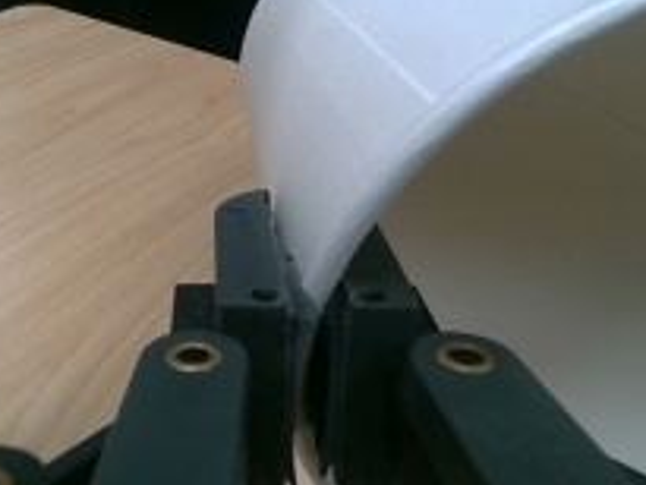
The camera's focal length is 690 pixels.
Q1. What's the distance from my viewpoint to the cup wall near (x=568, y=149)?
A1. About 18.3 centimetres.

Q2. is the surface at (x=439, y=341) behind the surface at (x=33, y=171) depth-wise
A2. No.

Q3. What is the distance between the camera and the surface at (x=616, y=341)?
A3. About 17.4 centimetres.

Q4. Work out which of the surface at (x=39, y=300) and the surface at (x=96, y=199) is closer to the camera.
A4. The surface at (x=39, y=300).

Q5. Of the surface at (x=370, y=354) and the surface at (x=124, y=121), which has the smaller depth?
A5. The surface at (x=370, y=354).

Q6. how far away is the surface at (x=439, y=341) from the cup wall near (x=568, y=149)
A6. About 12.0 centimetres.

